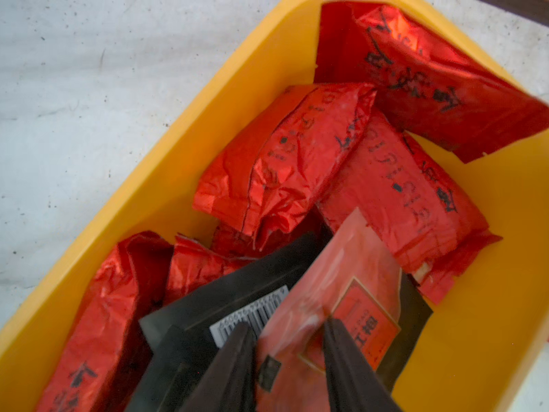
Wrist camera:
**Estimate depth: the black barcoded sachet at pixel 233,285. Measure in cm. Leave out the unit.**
9.4

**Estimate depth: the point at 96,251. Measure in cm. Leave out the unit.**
8.8

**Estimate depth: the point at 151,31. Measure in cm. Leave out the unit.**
15.7

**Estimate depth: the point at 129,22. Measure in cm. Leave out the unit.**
15.7

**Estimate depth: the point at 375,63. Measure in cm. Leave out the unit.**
10.4

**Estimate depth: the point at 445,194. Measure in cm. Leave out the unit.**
10.6

